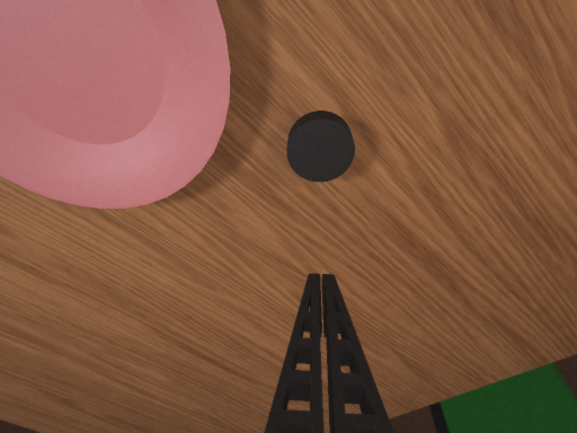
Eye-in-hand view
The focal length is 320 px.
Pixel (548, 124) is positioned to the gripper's right.
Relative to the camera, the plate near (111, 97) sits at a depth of 239 millimetres.
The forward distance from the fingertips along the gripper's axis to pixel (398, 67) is 142 millimetres.
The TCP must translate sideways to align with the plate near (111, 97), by 154 millimetres left.
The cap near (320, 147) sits 122 millimetres from the gripper's fingertips.
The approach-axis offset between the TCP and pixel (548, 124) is 143 millimetres.
